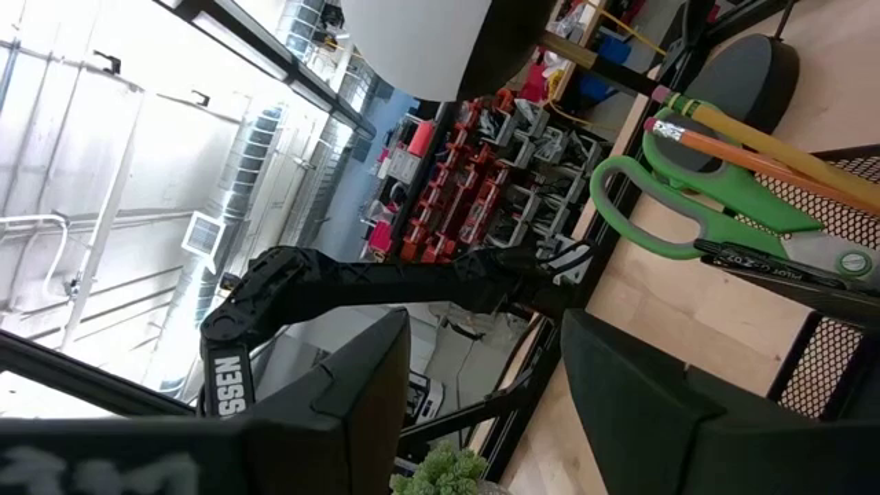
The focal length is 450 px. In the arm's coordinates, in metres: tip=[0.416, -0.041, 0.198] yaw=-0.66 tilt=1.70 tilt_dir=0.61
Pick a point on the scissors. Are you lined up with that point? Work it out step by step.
Scissors: pixel (814, 248)
Spot straight below the gripper: right of the image
Offset right in the image ~ 0.074 m (measured in the arm's xy plane; from this camera angle, the point appears left of the landing spot)
Offset up in the image ~ 0.075 m
Image right, in the arm's axes = (cos(yaw), sin(yaw)) = (cos(-0.66), sin(-0.66)) = (0.790, -0.613)
Image up, in the arm's axes = (-sin(yaw), cos(yaw)) = (0.613, 0.790)
Move = offset right * image right + offset up * image up = 0.074 * (0.790, -0.613) + 0.075 * (0.613, 0.790) = (0.104, 0.014) m
Goal = tip + move = (0.416, -0.041) + (0.104, 0.014) = (0.520, -0.027) m
Distance to move = sqrt(0.104**2 + 0.014**2) = 0.105 m
Lined up (within 0.02 m)? 0.105 >= 0.02, so no
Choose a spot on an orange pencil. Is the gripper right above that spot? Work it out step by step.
Orange pencil: pixel (707, 145)
Spot straight below the gripper: right of the image
Offset right in the image ~ 0.104 m (measured in the arm's xy plane; from this camera angle, the point appears left of the landing spot)
Offset up in the image ~ 0.099 m
Image right, in the arm's axes = (cos(yaw), sin(yaw)) = (cos(-0.66), sin(-0.66)) = (0.790, -0.613)
Image up, in the arm's axes = (-sin(yaw), cos(yaw)) = (0.613, 0.790)
Move = offset right * image right + offset up * image up = 0.104 * (0.790, -0.613) + 0.099 * (0.613, 0.790) = (0.143, 0.014) m
Goal = tip + move = (0.416, -0.041) + (0.143, 0.014) = (0.559, -0.027) m
Distance to move = sqrt(0.143**2 + 0.014**2) = 0.144 m
Lined up (within 0.02 m)? 0.144 >= 0.02, so no
